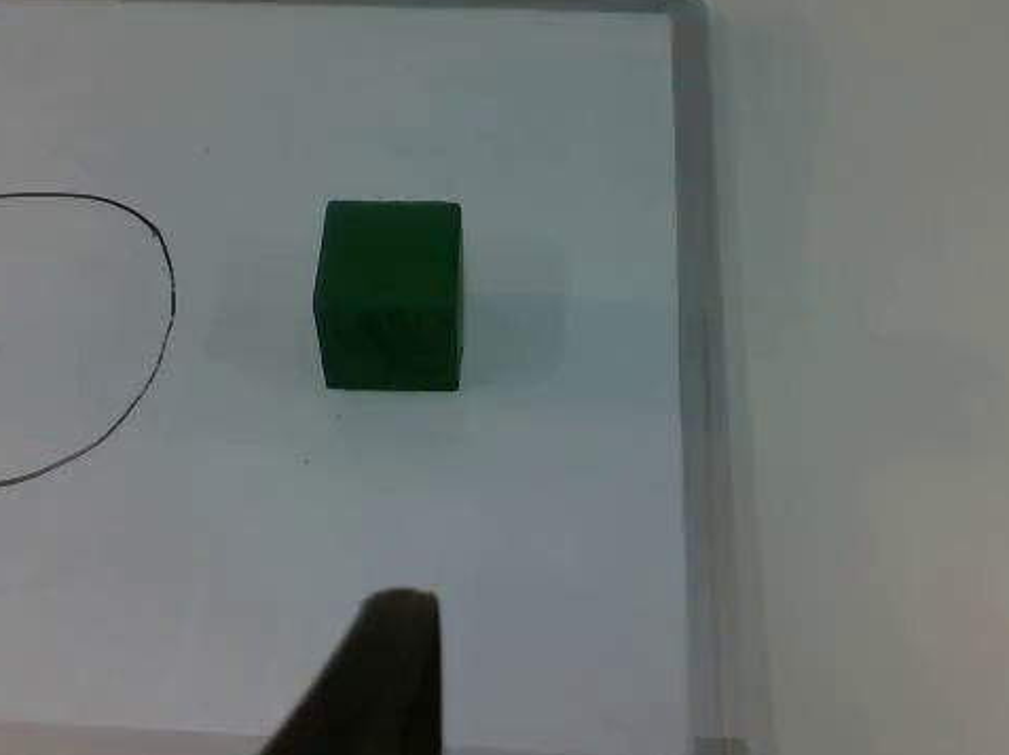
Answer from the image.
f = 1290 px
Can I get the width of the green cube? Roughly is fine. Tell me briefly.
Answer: 50 mm, roughly.
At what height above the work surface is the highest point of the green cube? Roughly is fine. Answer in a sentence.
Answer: It reaches 55 mm.
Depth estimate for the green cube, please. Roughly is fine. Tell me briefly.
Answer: 435 mm or so.
